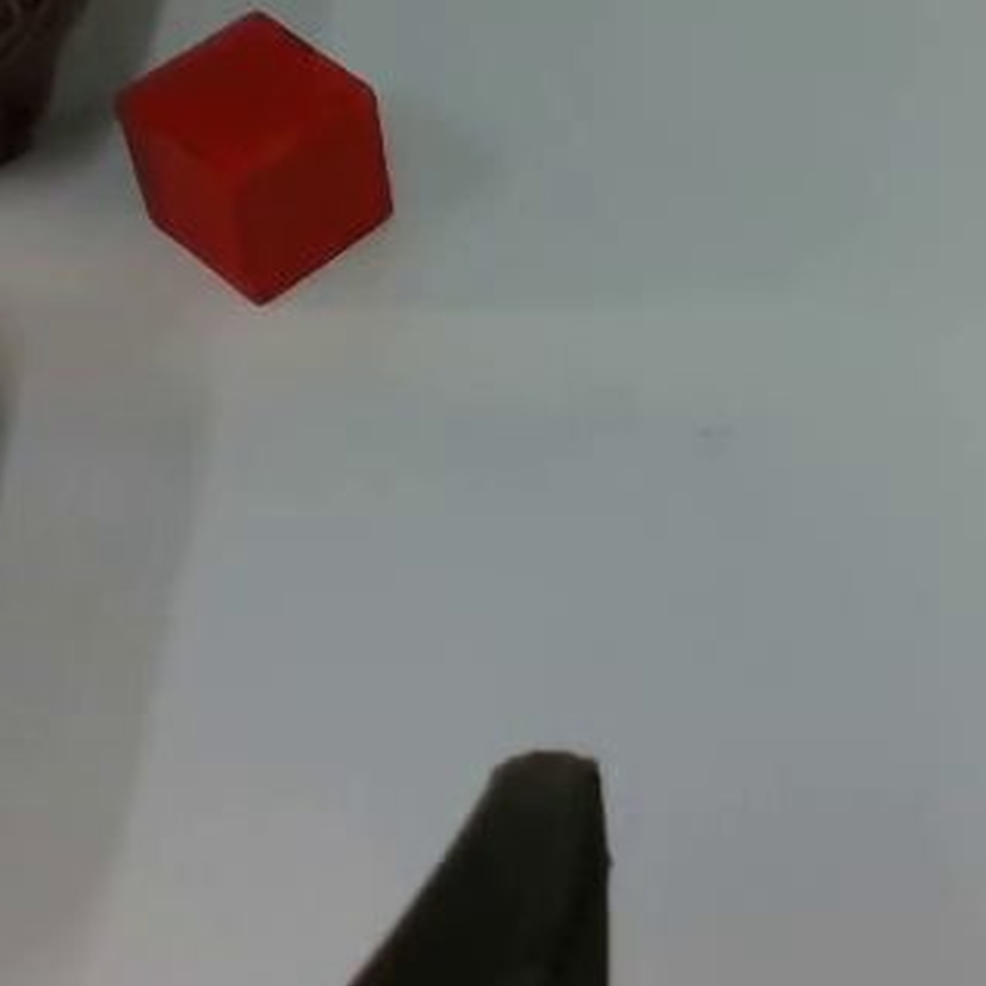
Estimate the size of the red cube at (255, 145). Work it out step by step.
Physical span ≈ 6.7 cm
Edge pixels: (190, 50), (333, 259)
Span in the image = √((333 − 190)² + (259 − 50)²) = 253 px
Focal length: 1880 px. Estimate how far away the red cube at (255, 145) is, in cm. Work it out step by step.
Depth = focal length × physical span ÷ span in the image = 1880 × 6.7 ÷ 253 = 49.8 cm
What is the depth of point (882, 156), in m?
0.554
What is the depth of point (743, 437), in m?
0.487
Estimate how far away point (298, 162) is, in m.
0.496
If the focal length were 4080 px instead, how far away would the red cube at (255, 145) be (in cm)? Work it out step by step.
Depth = focal length × physical span ÷ span in the image = 4080 × 6.7 ÷ 253 = 108.0 cm
